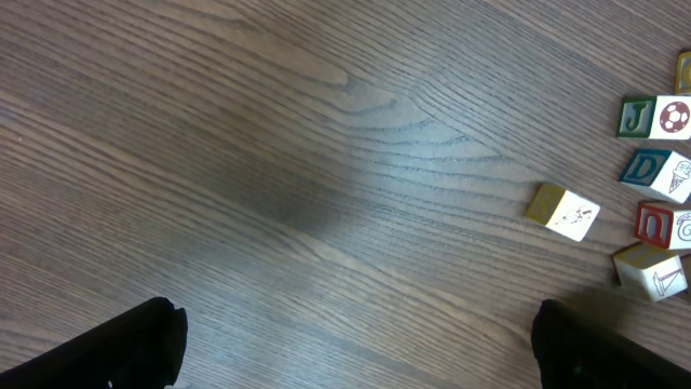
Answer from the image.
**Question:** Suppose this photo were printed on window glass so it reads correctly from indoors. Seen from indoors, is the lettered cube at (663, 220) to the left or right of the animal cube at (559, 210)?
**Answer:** Right.

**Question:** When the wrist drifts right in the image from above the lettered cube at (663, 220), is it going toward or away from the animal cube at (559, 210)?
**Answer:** Away from.

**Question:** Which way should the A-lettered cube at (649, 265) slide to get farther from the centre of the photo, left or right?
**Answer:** Right.

